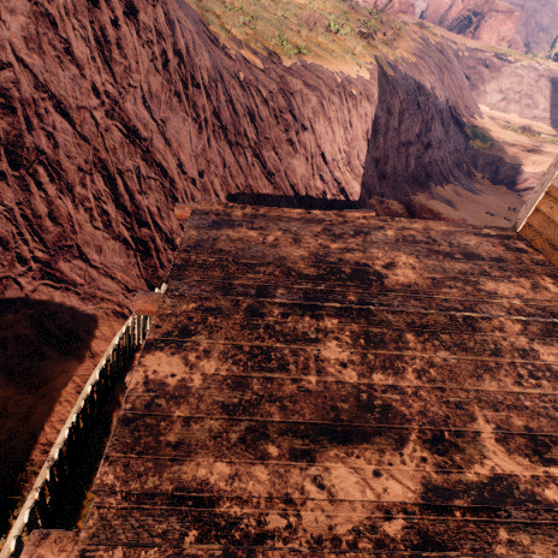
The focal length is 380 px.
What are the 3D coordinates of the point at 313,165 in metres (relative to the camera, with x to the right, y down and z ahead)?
(1.18, -3.98, 13.58)

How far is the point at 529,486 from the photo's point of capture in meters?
2.37

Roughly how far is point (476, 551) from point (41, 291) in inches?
322

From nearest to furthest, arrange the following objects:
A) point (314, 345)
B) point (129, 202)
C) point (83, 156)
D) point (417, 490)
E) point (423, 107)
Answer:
point (417, 490) → point (314, 345) → point (83, 156) → point (129, 202) → point (423, 107)

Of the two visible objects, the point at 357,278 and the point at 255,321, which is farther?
the point at 357,278

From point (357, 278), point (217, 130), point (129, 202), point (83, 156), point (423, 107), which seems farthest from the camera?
point (423, 107)

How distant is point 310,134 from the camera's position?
13.4 metres

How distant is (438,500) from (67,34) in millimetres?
10347

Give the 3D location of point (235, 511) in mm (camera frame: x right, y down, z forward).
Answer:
(-239, 1249, 2050)

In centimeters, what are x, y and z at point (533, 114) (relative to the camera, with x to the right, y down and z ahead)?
(2525, -1634, 3923)

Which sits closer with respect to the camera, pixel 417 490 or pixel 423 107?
pixel 417 490

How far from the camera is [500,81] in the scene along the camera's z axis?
40048 millimetres

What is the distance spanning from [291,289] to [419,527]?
85.0 inches

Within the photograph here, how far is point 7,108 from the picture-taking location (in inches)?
300

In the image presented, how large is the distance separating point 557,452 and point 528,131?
36.0 metres

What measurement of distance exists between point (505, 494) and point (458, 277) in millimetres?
2414

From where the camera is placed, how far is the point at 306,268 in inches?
159

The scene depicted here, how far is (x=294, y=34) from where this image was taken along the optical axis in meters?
15.1

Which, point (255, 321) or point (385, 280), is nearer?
point (255, 321)

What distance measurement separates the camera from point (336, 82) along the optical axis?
14.2 metres

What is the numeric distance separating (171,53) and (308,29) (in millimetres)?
9202

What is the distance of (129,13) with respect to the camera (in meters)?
8.78

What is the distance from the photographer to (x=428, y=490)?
227 cm
